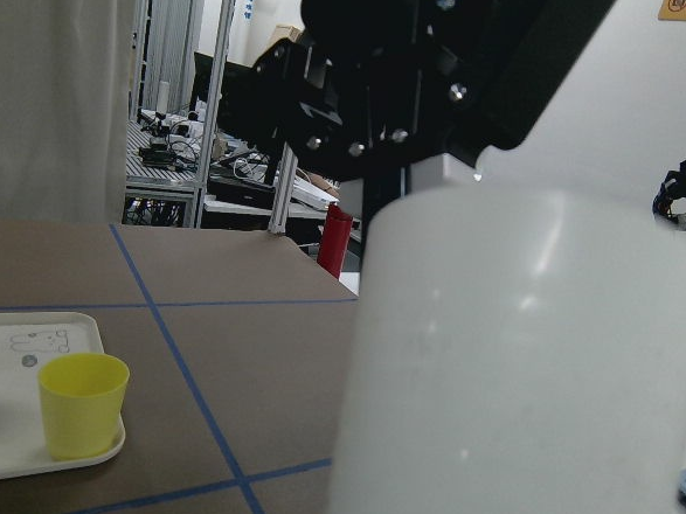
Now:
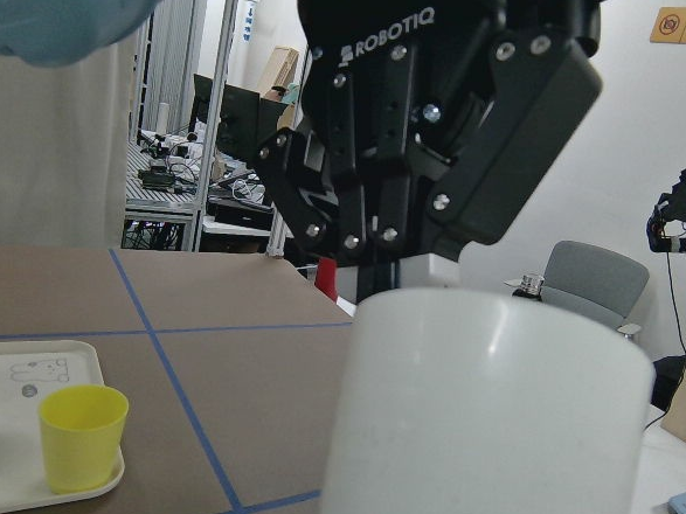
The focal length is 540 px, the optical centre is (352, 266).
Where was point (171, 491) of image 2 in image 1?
[172, 459]
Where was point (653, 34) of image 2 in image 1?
[662, 11]
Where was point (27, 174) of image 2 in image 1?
[26, 150]
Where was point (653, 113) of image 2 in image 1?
[660, 93]
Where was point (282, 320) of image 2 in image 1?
[284, 295]
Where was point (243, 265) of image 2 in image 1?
[245, 242]
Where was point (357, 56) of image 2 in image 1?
out of view
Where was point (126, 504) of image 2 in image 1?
[127, 471]
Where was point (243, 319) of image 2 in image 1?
[245, 294]
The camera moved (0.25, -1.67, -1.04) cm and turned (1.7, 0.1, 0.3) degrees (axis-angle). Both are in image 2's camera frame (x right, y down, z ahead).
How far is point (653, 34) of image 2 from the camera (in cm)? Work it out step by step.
In image 1: (662, 11)
Lens distortion: small
With the camera's turn undone = (662, 11) rotated by (-1.7, -0.1, -0.3) degrees = (655, 29)
Disparity in y = 29 − 34 = -5 px, too small to triangulate
Depth ≈ 249.4 cm
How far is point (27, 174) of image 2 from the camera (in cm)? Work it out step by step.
In image 1: (26, 150)
Lens distortion: small
With the camera's turn undone = (26, 150) rotated by (-1.7, -0.1, -0.3) degrees = (26, 168)
Disparity in y = 168 − 174 = -6 px, too small to triangulate
Depth ≈ 154.3 cm
